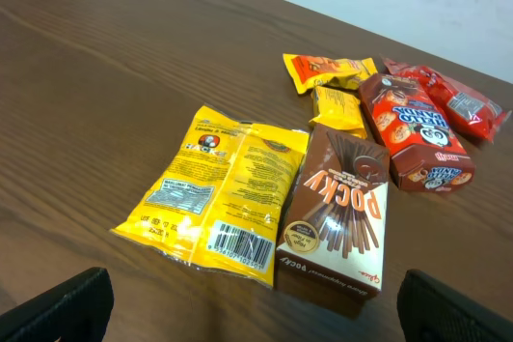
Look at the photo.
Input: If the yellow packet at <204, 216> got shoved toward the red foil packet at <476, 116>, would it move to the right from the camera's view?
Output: yes
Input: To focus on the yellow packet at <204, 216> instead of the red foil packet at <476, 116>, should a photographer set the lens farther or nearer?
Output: nearer
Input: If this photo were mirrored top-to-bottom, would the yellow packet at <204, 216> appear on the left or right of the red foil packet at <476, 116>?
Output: left
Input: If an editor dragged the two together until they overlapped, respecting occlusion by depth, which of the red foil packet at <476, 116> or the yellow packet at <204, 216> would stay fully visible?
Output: the yellow packet
